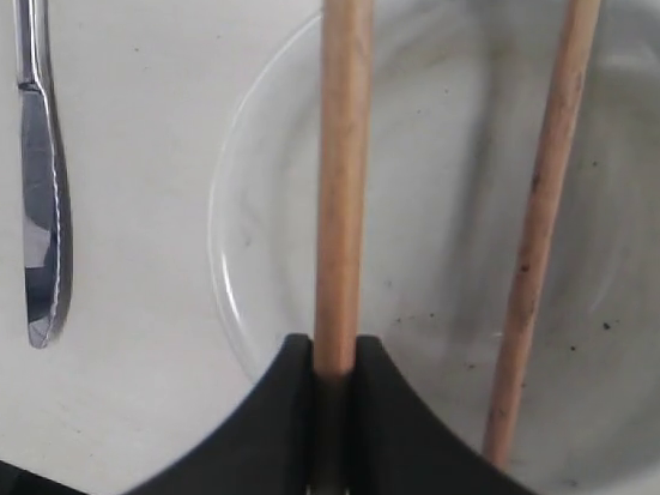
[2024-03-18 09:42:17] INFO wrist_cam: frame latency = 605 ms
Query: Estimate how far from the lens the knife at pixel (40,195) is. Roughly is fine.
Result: 22 cm
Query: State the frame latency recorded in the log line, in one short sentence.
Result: The recorded frame latency is 605 ms.
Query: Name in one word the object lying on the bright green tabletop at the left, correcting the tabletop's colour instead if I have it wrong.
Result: White
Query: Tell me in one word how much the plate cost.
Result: Unknown
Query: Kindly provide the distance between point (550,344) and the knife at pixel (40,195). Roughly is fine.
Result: 18 cm
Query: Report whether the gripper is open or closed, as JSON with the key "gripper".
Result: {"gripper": "closed"}
